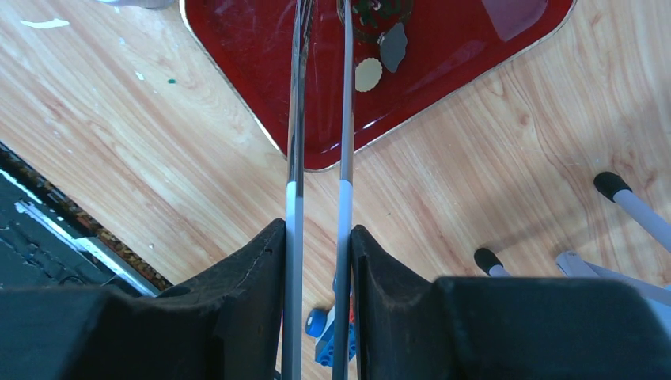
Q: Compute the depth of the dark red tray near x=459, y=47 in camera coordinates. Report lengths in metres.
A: It's about 0.258 metres away.
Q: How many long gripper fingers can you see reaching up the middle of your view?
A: Two.
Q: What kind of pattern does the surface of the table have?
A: It has a light wood-grain pattern.
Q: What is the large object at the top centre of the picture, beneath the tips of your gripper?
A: It is a dark red tray with rounded corners.
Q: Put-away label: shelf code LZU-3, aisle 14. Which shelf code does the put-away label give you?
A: LZU-3.
